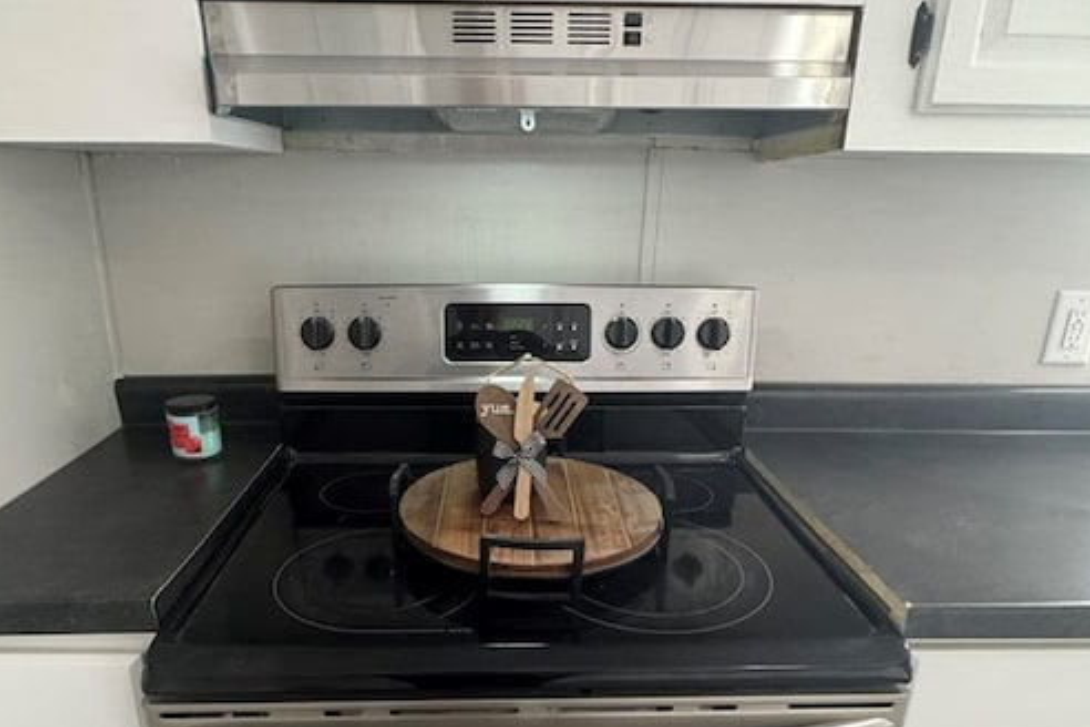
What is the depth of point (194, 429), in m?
1.31
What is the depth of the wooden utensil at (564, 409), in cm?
105.5
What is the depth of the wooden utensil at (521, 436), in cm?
102.6
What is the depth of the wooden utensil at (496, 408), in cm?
104.4
